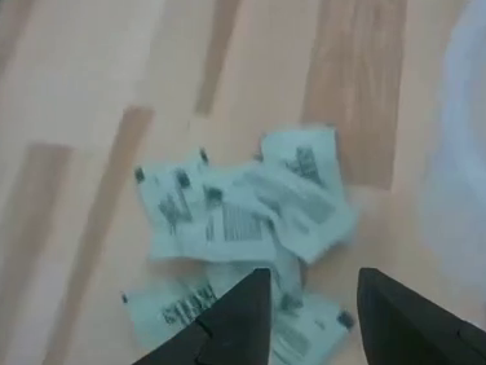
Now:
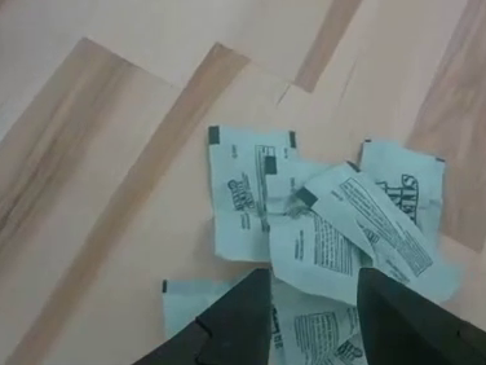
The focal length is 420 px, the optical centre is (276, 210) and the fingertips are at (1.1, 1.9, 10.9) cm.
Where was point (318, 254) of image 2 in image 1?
[228, 232]
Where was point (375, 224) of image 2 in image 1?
[278, 195]
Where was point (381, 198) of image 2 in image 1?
[284, 174]
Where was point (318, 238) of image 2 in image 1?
[227, 221]
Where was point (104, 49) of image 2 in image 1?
[45, 145]
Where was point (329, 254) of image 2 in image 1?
[238, 229]
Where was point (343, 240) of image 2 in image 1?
[250, 216]
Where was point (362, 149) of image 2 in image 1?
[261, 142]
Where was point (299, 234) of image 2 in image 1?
[209, 223]
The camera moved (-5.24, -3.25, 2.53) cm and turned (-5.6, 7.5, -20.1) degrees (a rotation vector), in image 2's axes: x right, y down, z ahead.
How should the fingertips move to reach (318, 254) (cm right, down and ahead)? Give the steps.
Same point in image 1: (228, 232)
Lens distortion: small
With the camera's turn undone = (228, 232) rotated by (5.6, -7.5, 20.1) degrees = (175, 164)
Shift in x = 175 − 318 = -143 px
Pixels from centre = 175 − 276 = -101 px
Depth = (focal length × move right − pixels from centre × move ahead) ÷ shift = (420 × (-5.24) − (-101) × 2.53) ÷ (-143) = (-2200.8 − (-255.53)) ÷ (-143) = -1945.27 ÷ (-143) = 13.6 cm
Right of the camera = (x − centre x) × depth ÷ focal length = (318 − 276) × 13.6 ÷ 420 = 1.4 cm
Down from the camera = (y − centre y) × depth ÷ focal length = (254 − 210) × 13.6 ÷ 420 = 1.4 cm
From the fingertips = (right, down, depth) − fingertips = (1.4, 1.4, 13.6) − (1.1, 1.9, 10.9) = (0.3, -0.5, 2.7) cm
Between the fingers? no
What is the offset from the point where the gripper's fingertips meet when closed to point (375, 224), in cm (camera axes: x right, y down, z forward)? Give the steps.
Same point in image 1: (278, 195)
Lens distortion: small
With the camera's turn undone = (278, 195) rotated by (5.6, -7.5, 20.1) degrees = (236, 146)
Shift in x = 236 − 375 = -139 px
Pixels from centre = 236 − 276 = -40 px
Depth = (focal length × move right − pixels from centre × move ahead) ÷ shift = (420 × (-5.24) − (-40) × 2.53) ÷ (-139) = (-2200.8 − (-101.2)) ÷ (-139) = -2099.6 ÷ (-139) = 15.1 cm
Right of the camera = (x − centre x) × depth ÷ focal length = (375 − 276) × 15.1 ÷ 420 = 3.6 cm
Down from the camera = (y − centre y) × depth ÷ focal length = (224 − 210) × 15.1 ÷ 420 = 0.5 cm
From the fingertips = (right, down, depth) − fingertips = (3.6, 0.5, 15.1) − (1.1, 1.9, 10.9) = (2.5, -1.4, 4.2) cm
Between the fingers? no
